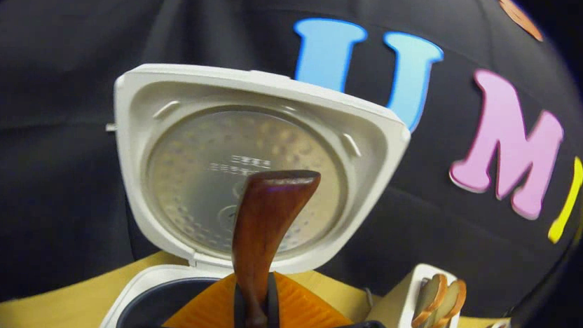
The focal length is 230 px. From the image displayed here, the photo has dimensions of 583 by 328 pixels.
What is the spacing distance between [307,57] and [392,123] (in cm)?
32.2

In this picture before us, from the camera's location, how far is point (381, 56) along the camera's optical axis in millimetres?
388

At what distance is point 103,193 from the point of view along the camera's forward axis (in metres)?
0.530

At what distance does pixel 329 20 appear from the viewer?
1.214 feet

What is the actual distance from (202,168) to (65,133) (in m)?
0.725

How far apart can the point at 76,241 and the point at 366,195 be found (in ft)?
3.296

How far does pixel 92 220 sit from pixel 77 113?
1.542 feet

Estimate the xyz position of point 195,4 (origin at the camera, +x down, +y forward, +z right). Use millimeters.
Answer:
(-422, 354, -196)

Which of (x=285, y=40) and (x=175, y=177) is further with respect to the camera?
(x=285, y=40)

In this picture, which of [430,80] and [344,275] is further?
[344,275]

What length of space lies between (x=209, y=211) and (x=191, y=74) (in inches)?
6.00

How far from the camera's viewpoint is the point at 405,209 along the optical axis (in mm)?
459

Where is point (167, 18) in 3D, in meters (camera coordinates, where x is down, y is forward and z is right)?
(-0.400, 0.363, -0.271)

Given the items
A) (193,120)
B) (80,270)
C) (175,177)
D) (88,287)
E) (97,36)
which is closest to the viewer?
(193,120)

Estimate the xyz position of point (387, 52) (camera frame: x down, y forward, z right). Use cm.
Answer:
(-25.7, 38.3, 20.9)

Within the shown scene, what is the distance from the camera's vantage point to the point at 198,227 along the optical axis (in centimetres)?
22.6

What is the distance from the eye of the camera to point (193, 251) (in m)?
0.238

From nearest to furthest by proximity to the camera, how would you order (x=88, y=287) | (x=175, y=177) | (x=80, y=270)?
(x=175, y=177) < (x=88, y=287) < (x=80, y=270)

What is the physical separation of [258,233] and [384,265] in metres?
0.561

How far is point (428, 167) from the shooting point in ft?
1.397

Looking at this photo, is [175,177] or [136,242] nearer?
[175,177]

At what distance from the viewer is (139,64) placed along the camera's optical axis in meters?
0.403

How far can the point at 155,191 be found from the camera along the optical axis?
0.644ft
